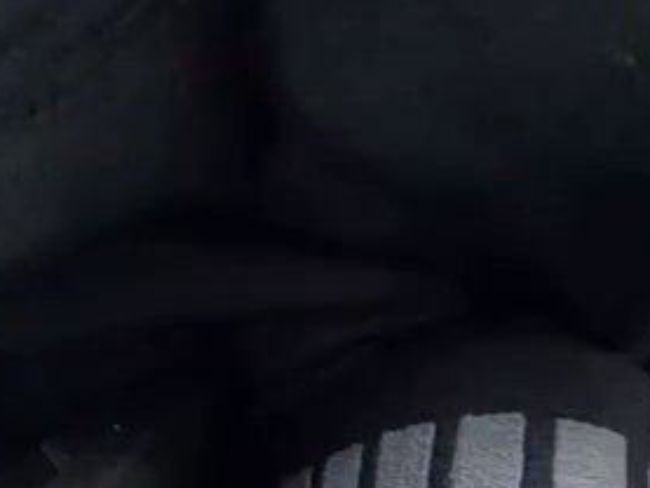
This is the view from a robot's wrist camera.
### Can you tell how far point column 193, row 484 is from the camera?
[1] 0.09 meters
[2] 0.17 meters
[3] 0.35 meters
1

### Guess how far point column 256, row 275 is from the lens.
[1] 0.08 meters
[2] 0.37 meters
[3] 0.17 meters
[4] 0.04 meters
1

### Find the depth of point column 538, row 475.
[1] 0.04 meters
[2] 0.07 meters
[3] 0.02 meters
2

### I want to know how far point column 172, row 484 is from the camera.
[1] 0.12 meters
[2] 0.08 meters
2

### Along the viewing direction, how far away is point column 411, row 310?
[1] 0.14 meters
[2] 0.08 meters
2

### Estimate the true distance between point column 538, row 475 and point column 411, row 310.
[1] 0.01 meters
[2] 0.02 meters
2

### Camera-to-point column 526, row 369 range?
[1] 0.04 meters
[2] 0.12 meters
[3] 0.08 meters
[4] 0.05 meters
3

